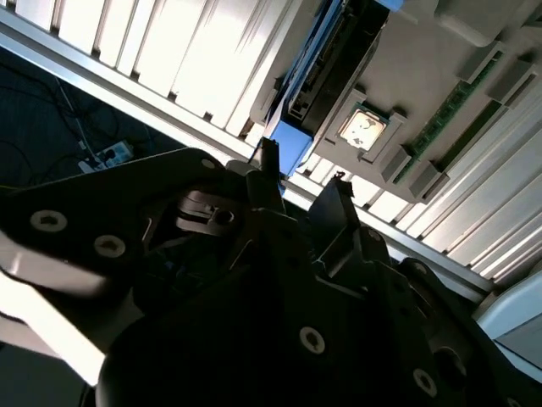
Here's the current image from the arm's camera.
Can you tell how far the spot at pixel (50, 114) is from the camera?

118.4 cm.

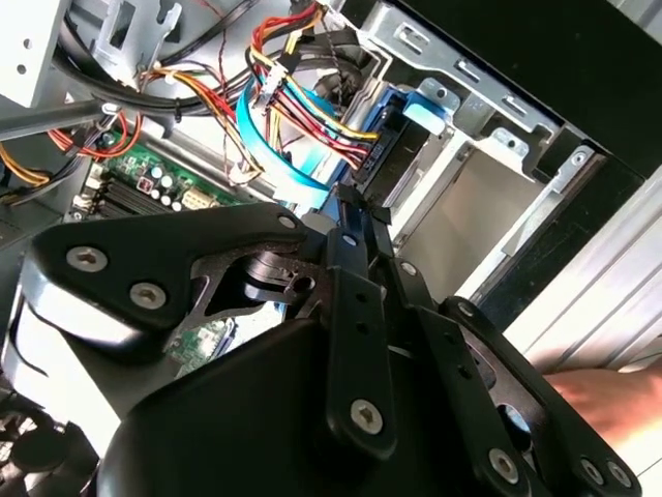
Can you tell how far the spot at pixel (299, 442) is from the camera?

6.3 cm.

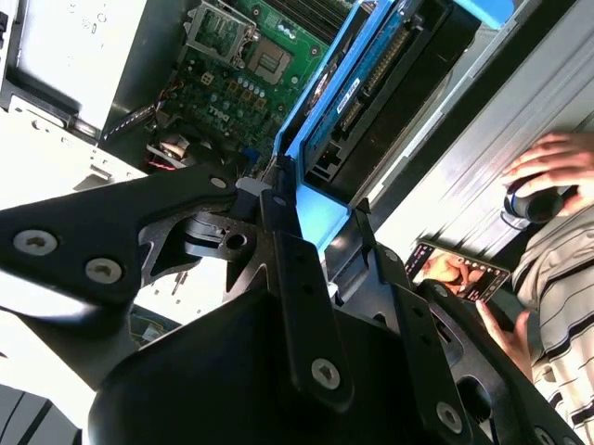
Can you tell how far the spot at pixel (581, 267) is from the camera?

67.3 cm.

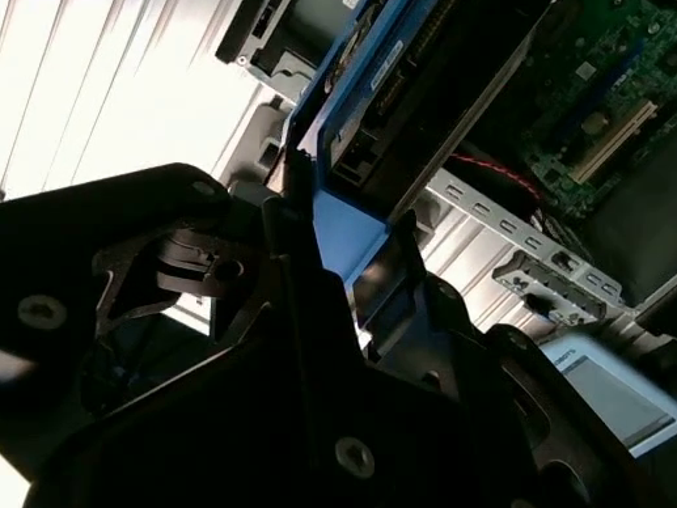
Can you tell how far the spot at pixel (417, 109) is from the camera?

12.9 cm.

